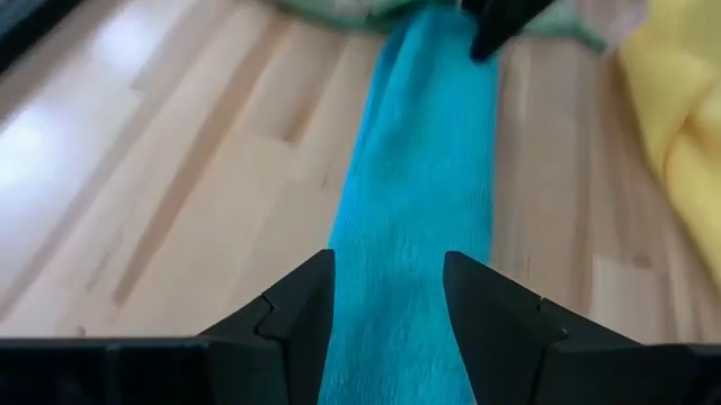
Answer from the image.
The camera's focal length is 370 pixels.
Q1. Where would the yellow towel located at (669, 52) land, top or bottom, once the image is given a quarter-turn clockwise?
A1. Bottom.

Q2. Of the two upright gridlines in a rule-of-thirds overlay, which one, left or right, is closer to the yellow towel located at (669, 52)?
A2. Right.

